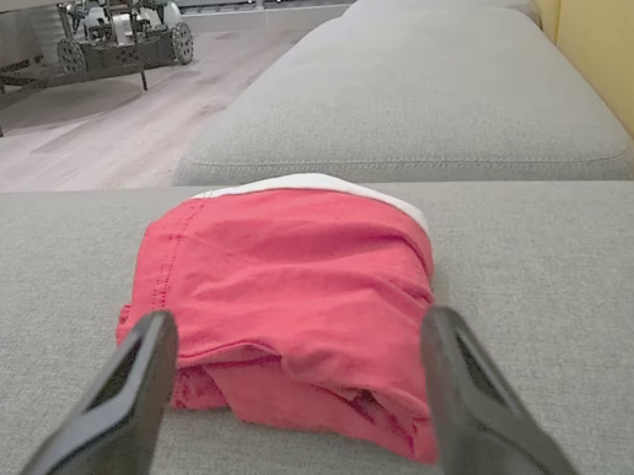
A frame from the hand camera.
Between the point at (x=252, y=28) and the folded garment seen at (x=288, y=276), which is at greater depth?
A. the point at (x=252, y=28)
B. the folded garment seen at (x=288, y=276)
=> A
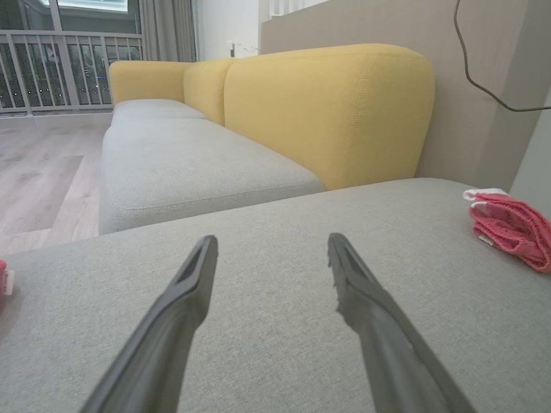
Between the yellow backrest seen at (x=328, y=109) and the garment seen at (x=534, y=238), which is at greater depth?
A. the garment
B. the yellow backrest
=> B
